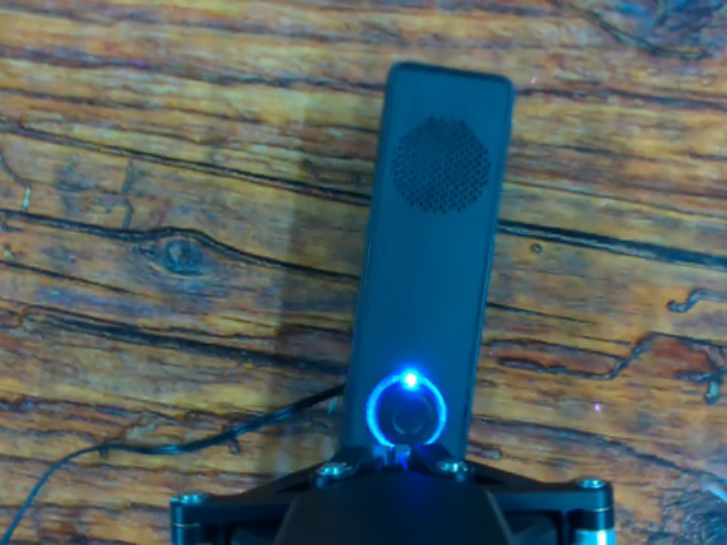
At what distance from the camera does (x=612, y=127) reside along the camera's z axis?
359 mm

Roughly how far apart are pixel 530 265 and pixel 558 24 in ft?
0.421

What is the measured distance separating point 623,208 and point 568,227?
3.0 cm

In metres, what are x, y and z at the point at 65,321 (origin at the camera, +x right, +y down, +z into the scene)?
(-0.164, 0.027, 0.387)

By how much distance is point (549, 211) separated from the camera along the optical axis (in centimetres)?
36.2

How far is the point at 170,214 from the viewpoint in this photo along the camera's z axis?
381 mm

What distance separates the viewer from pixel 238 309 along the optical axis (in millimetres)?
378

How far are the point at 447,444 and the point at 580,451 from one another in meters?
0.094

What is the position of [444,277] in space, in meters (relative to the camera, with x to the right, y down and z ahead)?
(0.037, 0.002, 0.311)

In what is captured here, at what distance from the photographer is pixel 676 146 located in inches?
14.02

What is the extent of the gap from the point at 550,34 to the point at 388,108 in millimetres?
114

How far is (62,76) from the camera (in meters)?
0.387

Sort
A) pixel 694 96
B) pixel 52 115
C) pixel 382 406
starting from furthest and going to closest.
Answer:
pixel 52 115 → pixel 694 96 → pixel 382 406

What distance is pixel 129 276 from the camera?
0.383 metres

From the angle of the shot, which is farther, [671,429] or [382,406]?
[671,429]

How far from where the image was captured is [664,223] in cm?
35.7

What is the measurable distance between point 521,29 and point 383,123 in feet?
0.359

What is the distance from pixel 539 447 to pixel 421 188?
15.8cm

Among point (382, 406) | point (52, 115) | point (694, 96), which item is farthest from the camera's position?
point (52, 115)

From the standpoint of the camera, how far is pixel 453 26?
1.203 ft

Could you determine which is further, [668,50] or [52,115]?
[52,115]

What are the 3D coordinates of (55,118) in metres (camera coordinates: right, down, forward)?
(-0.169, -0.084, 0.387)
